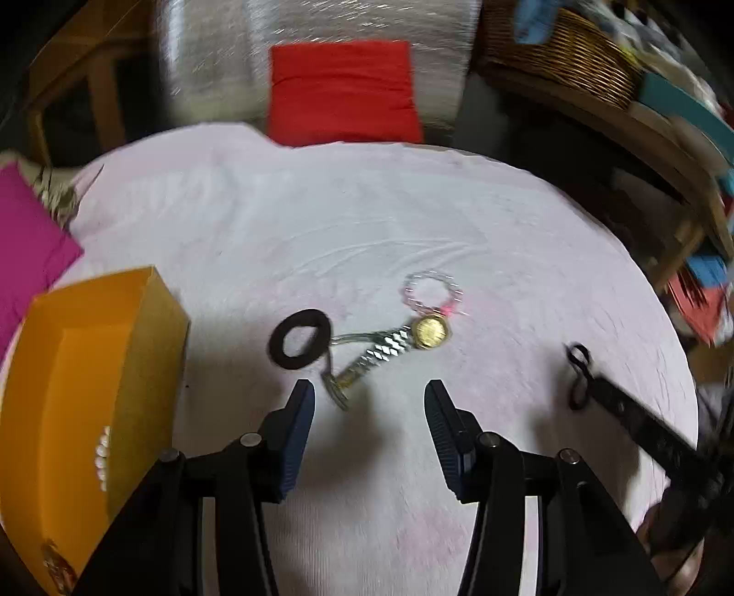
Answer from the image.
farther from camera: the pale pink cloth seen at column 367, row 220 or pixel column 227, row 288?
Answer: the pale pink cloth seen at column 367, row 220
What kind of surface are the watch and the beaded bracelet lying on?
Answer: They are lying on a surface covered with a pale, whitish-pink cloth.
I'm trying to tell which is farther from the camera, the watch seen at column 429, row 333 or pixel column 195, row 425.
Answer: the watch seen at column 429, row 333
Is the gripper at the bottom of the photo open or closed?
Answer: Open
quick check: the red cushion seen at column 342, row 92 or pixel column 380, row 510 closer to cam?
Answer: pixel column 380, row 510
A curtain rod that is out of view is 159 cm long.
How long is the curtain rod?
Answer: 159 cm
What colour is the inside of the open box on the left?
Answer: Orange
